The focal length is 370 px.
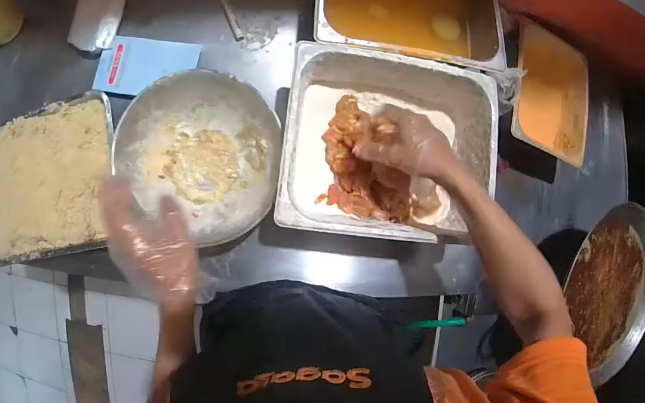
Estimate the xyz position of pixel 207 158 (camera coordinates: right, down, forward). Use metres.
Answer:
(-0.199, -0.074, 0.609)

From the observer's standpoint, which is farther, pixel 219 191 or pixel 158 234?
pixel 219 191

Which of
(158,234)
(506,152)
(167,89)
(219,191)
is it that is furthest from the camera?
(506,152)

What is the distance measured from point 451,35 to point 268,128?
0.404 meters

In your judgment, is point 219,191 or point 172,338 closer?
point 172,338

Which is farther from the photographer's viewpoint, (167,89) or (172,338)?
(167,89)

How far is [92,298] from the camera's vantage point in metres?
1.370

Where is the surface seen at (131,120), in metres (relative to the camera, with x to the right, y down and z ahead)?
(-0.295, -0.125, 0.505)

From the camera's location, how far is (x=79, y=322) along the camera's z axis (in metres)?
1.341

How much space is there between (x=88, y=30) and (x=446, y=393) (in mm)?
796

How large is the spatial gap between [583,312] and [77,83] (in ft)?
4.046

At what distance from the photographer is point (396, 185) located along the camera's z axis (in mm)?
575

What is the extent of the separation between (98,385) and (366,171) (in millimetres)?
1643

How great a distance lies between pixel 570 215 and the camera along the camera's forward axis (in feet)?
3.173

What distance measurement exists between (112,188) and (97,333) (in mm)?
1433

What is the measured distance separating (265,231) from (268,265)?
2.51 inches

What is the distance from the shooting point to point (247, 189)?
60.0 centimetres

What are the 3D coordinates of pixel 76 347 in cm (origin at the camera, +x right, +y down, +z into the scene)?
(-112.5, 71.6, 133.2)

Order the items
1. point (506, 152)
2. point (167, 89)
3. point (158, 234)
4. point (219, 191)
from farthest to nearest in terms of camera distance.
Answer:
point (506, 152) → point (219, 191) → point (167, 89) → point (158, 234)

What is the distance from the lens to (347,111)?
0.589m

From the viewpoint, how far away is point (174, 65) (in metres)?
0.592

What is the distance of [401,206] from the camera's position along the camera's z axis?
0.593 m

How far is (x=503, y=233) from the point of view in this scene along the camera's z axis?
15.03 inches
